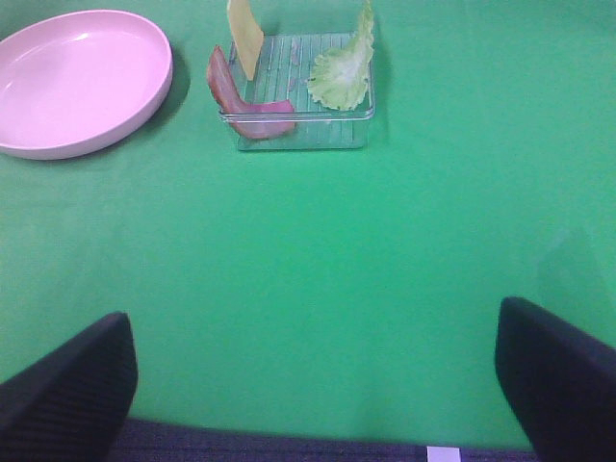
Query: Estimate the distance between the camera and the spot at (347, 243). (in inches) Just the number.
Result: 15.1
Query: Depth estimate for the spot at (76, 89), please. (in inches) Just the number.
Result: 19.7
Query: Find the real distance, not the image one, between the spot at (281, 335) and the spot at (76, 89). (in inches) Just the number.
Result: 13.6
